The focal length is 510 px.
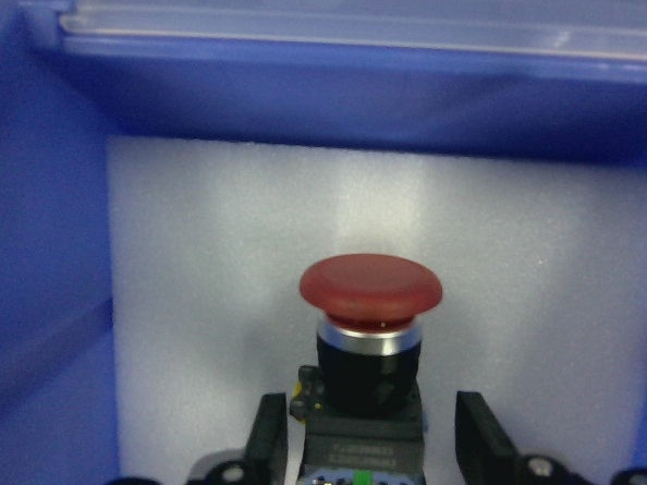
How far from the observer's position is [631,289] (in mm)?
155

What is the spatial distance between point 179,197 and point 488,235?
97mm

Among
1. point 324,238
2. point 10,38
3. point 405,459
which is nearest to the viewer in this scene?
point 10,38

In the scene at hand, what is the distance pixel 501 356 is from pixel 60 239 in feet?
0.444

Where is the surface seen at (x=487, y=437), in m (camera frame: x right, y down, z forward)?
(0.041, 0.048, 0.125)

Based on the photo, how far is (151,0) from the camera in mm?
117

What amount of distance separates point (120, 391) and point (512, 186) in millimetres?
145

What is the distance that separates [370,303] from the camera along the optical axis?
0.128 m

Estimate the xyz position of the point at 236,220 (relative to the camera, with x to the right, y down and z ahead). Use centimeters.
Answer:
(-2.7, -0.7, 16.0)

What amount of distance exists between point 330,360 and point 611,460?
0.349 ft

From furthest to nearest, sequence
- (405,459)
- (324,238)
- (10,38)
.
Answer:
1. (324,238)
2. (405,459)
3. (10,38)

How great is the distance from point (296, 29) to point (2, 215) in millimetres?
77

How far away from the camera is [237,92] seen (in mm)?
130

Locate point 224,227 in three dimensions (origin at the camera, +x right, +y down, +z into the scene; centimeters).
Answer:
(-3.1, -0.5, 16.1)

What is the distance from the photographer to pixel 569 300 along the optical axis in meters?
0.157

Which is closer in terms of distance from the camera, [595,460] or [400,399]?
[400,399]

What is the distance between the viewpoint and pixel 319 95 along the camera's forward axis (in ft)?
0.419

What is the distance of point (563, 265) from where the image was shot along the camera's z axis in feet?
0.509

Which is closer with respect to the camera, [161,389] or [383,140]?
[383,140]

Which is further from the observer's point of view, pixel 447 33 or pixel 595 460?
pixel 595 460

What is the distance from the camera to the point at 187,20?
0.376 ft

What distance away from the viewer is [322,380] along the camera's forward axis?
0.481 feet

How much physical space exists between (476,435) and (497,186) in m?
0.071
